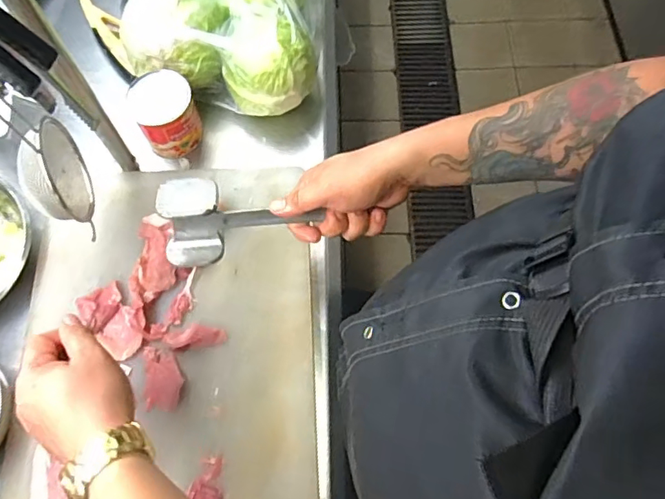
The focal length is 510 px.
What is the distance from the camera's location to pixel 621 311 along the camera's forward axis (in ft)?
0.660

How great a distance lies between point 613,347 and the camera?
198mm

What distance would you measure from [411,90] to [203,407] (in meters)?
1.556

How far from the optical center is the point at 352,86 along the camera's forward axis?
1.812 m

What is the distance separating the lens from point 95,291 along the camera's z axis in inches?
24.31

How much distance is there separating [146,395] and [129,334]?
77mm

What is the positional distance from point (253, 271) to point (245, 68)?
0.255 m

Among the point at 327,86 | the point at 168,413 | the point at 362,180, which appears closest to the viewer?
the point at 362,180

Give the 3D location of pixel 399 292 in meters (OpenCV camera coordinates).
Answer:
(0.044, 0.028, 0.356)

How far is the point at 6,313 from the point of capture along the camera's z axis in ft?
2.041

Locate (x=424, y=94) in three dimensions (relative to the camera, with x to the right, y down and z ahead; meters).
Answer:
(0.331, -0.569, 1.879)

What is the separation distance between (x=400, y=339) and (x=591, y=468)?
0.148 m

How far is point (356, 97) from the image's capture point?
5.923 feet

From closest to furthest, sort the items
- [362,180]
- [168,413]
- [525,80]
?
[362,180] < [168,413] < [525,80]

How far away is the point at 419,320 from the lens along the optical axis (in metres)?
0.321

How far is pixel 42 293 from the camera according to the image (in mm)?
631

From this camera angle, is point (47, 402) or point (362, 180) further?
point (362, 180)

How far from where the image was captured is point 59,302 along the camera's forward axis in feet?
2.061

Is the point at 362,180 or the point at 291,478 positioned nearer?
the point at 362,180

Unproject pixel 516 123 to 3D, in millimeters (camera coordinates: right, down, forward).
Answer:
(165, -116, 479)

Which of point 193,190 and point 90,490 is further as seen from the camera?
point 193,190

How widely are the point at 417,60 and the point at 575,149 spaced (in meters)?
1.568

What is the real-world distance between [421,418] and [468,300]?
0.248ft
